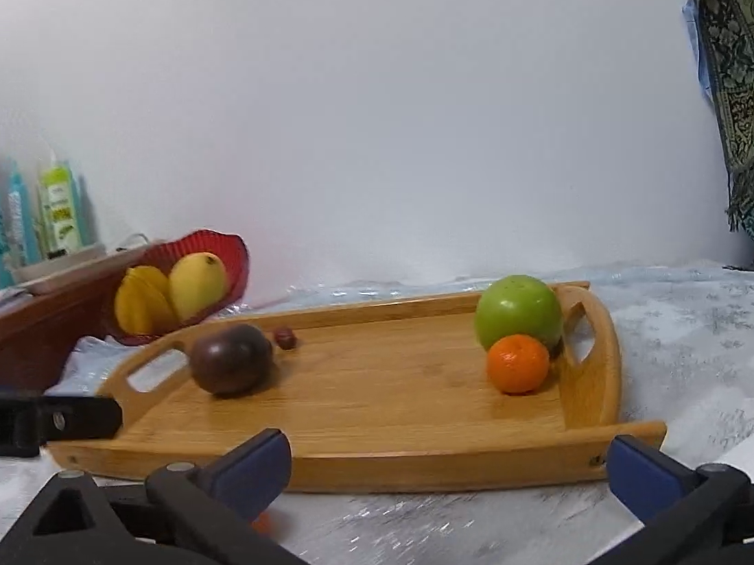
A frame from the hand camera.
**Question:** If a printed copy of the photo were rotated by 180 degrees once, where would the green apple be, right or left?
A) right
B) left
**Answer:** B

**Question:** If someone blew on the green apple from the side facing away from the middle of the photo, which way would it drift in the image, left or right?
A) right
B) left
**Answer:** B

